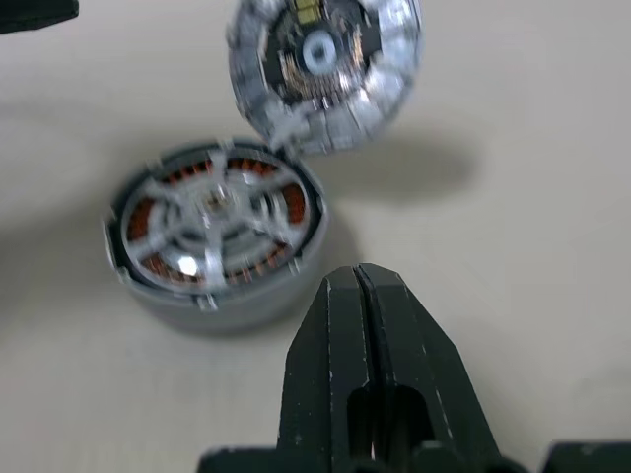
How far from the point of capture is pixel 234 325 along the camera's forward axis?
0.502 ft

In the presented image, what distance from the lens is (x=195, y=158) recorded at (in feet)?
0.605

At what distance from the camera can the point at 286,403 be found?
0.059 meters

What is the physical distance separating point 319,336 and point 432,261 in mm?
118

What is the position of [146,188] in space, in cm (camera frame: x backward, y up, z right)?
(-17.1, 2.2, -7.3)

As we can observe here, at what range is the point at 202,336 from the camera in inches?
6.08

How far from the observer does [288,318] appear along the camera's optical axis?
0.524 ft

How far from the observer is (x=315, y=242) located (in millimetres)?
154

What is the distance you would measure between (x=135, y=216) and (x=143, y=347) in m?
0.054

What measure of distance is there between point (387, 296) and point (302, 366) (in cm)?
2.3

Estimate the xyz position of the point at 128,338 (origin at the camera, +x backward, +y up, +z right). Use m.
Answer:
(-0.153, -0.040, -0.073)

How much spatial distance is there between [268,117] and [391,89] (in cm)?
5.9

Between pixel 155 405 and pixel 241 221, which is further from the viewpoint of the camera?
pixel 241 221

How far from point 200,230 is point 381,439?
4.62 inches

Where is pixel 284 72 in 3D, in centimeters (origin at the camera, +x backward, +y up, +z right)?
(-17.8, 7.6, -1.3)

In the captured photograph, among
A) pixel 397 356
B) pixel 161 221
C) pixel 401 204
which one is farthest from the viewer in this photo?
pixel 401 204

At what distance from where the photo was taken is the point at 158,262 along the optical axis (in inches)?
5.96

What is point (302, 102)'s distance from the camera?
6.99 inches

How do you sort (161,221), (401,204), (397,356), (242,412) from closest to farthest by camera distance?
(397,356) < (242,412) < (161,221) < (401,204)

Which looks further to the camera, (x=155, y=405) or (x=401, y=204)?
(x=401, y=204)

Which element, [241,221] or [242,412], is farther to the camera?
[241,221]

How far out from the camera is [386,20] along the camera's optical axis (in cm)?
15.4
